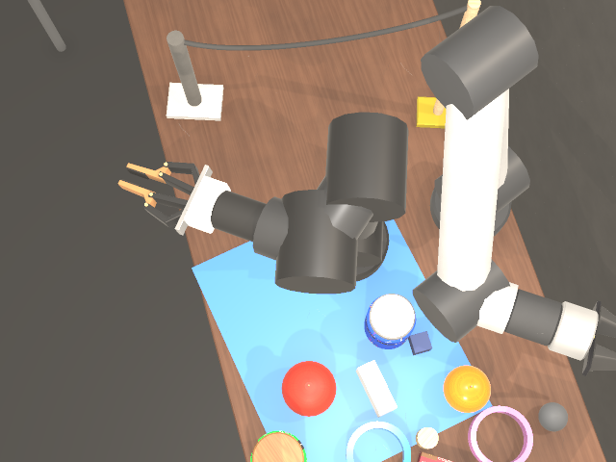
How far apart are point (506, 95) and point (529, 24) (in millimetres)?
695

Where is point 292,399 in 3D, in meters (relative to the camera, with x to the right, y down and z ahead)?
(-0.023, 0.246, 1.263)

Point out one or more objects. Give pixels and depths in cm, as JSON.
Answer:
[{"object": "cylinder", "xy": [426, 438], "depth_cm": 128.4}]

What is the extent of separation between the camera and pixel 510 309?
3.894 feet

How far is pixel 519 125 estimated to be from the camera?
76.02 inches

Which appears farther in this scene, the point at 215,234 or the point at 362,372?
the point at 215,234

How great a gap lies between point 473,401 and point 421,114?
18.84 inches

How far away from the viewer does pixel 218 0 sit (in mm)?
1515

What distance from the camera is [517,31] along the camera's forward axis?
1.016 meters

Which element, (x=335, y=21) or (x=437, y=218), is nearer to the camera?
(x=437, y=218)

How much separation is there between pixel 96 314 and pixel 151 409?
0.297 meters

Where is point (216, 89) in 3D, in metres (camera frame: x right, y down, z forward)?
(-0.154, -0.236, 1.452)

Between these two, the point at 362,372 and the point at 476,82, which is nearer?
the point at 476,82

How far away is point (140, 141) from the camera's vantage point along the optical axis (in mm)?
2455

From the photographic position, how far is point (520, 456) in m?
1.281

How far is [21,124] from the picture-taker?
2.471 metres

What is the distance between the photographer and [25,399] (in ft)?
7.415

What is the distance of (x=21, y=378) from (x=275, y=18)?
1.283 meters
